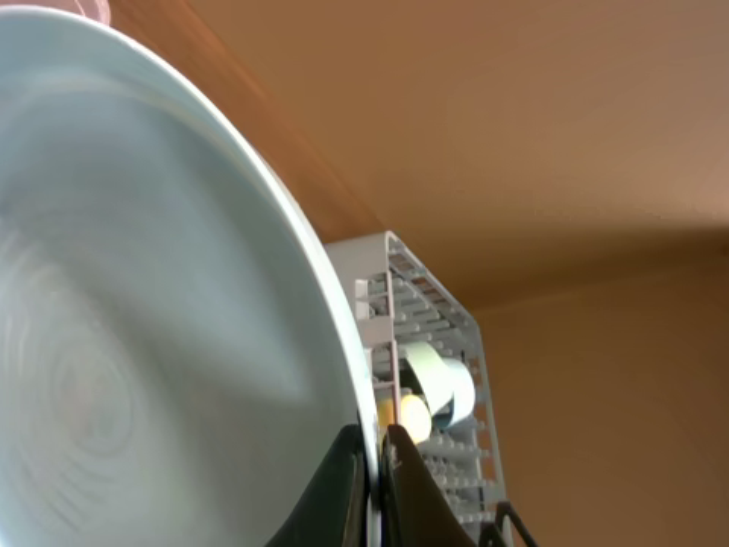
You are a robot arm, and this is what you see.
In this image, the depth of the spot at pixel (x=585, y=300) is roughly 116 centimetres.
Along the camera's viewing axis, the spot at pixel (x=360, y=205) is 89 centimetres out.
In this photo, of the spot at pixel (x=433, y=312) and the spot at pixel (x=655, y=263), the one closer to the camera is the spot at pixel (x=433, y=312).
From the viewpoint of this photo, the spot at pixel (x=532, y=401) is 112 centimetres away.
